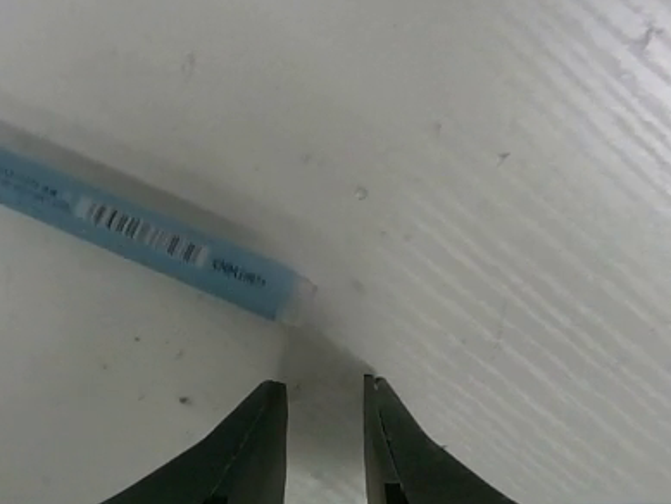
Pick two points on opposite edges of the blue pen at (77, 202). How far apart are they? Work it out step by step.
Physical size ~ 1.1 cm
Opposite edges: (66, 230), (86, 184)
Apparent size = sqrt((86 - 66)**2 + (230 - 184)**2) = 50 px
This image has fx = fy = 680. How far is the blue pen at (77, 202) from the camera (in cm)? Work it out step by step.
Depth = focal length * physical size / apparent size = 680 * 1.1 / 50 = 15.0 cm
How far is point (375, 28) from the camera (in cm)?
13.4
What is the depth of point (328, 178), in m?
0.14
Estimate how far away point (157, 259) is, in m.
0.15
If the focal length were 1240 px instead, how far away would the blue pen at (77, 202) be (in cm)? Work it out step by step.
Depth = focal length * physical size / apparent size = 1240 * 1.1 / 50 = 27.3 cm
